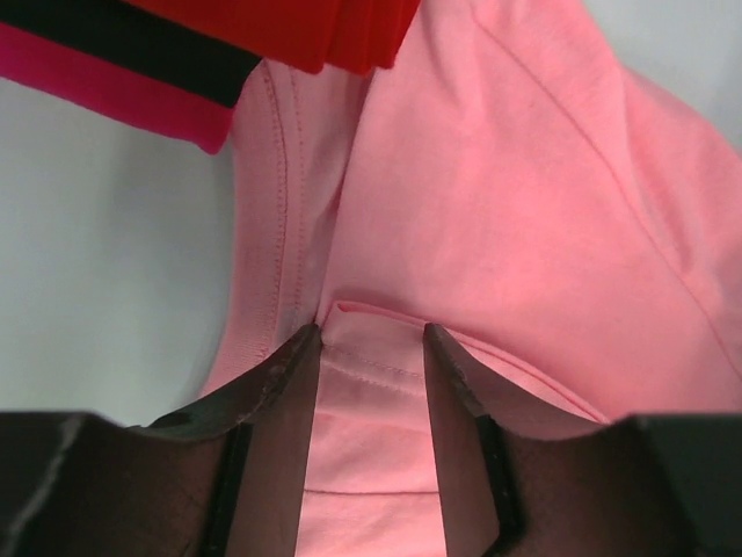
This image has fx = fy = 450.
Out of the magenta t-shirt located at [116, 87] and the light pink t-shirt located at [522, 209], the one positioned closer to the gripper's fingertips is the light pink t-shirt.
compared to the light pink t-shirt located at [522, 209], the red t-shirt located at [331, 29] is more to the left in this shot.
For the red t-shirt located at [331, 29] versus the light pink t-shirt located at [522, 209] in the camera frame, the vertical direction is up.
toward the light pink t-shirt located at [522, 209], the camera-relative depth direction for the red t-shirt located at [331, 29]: farther
